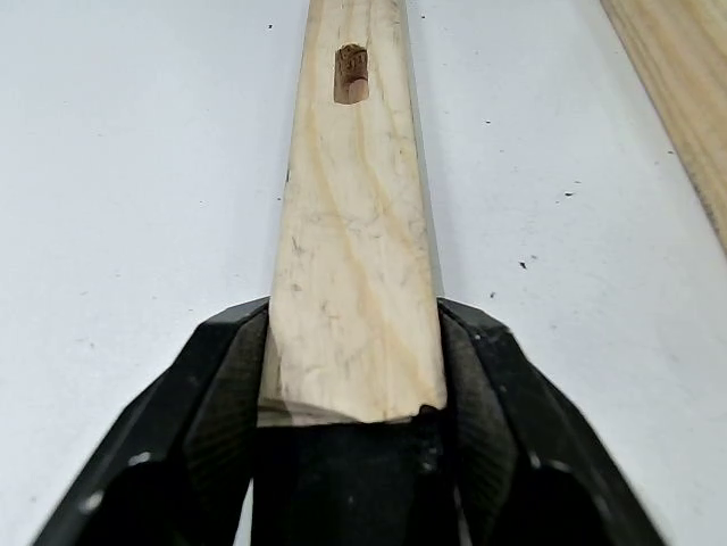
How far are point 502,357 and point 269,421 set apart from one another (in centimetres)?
5.1

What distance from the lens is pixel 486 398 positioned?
6.0 centimetres

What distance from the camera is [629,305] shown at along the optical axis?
96 mm

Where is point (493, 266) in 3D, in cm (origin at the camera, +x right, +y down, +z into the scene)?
(3.9, -0.7, 10.4)

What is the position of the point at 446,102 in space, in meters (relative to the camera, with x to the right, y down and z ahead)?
(0.033, -0.074, 0.136)

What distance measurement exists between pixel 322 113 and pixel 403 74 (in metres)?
0.033

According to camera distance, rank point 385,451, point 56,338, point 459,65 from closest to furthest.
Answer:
point 385,451
point 56,338
point 459,65

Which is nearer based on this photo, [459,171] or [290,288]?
[290,288]

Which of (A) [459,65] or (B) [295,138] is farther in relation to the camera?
(A) [459,65]

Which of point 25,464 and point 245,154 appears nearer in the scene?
point 25,464

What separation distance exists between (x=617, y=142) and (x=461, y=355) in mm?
109

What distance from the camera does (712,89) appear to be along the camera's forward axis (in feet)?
0.357

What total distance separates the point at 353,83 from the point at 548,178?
2.99 inches

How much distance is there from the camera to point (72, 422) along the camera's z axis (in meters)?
0.093

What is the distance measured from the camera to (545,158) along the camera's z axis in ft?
0.387

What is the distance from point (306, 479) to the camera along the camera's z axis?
7.0 centimetres

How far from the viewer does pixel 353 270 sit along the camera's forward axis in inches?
3.47

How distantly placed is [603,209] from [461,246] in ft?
0.152

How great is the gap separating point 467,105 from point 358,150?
0.193 ft

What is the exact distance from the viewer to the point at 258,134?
0.136m

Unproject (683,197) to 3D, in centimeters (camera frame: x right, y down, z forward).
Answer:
(10.3, -3.0, 11.1)

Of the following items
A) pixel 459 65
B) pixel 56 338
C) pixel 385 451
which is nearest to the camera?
pixel 385 451

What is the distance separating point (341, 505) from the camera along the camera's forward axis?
0.066 metres
